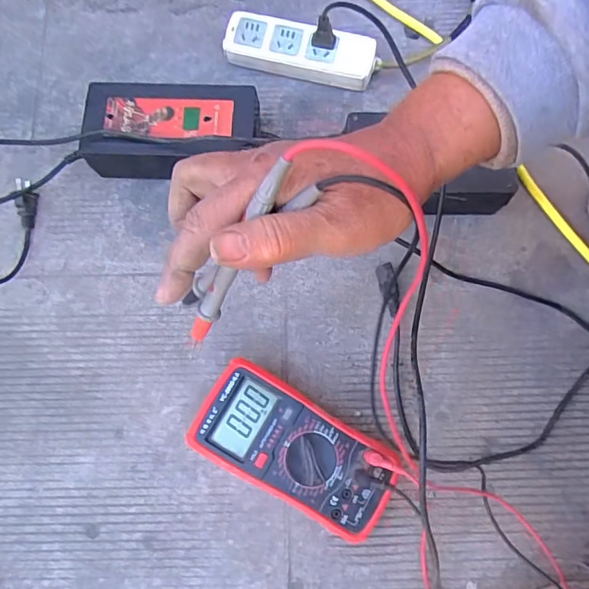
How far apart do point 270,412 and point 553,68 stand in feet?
1.081

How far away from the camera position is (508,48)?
225 mm

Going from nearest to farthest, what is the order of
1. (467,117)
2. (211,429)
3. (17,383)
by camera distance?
(467,117), (211,429), (17,383)

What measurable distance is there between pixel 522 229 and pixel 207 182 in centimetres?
39.3

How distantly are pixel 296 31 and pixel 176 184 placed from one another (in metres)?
0.378

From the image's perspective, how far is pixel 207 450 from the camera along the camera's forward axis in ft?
1.396

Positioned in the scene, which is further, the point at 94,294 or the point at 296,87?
the point at 296,87

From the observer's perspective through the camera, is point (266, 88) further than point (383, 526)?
Yes

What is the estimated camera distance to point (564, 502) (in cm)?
45.8

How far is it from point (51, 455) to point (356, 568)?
31.0 cm

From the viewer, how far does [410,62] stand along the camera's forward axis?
56.0 cm

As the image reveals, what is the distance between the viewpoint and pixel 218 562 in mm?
450

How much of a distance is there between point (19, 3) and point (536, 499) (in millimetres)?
804

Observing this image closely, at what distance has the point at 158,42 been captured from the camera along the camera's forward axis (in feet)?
1.927

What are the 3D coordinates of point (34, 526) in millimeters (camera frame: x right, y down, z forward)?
(-245, 219, 461)

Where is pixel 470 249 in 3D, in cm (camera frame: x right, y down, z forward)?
(18.6, -4.7, 51.8)

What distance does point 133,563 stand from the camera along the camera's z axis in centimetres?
45.1

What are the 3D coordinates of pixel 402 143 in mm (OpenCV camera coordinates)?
(52, -73, 235)

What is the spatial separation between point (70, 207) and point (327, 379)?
0.336 metres

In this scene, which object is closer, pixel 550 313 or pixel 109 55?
pixel 550 313

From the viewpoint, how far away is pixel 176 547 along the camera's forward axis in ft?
1.486

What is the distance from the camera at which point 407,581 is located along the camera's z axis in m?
0.443

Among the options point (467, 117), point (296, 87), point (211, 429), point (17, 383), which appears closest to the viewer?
point (467, 117)
